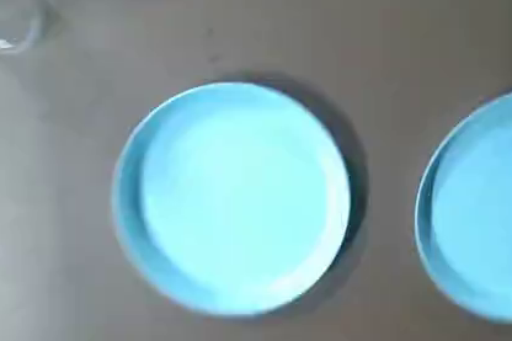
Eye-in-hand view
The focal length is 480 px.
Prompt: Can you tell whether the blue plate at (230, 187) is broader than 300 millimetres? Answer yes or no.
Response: no

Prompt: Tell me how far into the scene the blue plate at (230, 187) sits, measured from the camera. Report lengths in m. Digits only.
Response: 0.390

